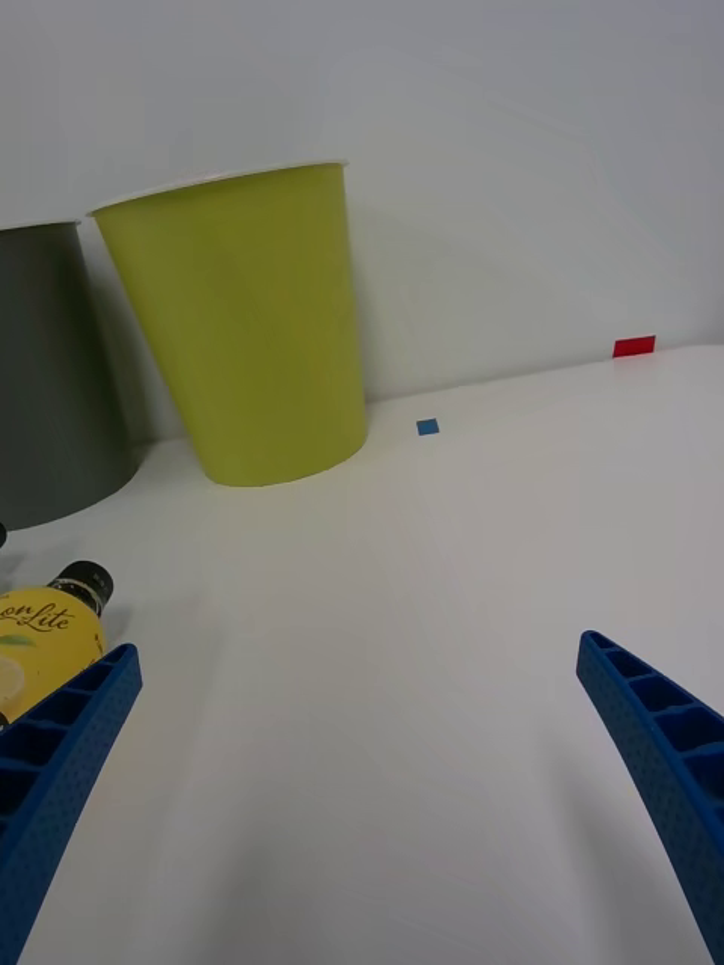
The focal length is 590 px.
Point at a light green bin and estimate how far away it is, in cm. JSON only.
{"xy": [249, 312], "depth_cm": 43.2}
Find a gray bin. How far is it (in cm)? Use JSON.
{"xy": [64, 430], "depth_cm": 50.2}
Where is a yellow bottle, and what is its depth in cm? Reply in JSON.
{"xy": [41, 641], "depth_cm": 25.4}
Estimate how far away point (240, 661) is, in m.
0.30
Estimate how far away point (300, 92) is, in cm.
52.5
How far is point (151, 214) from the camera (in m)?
0.39
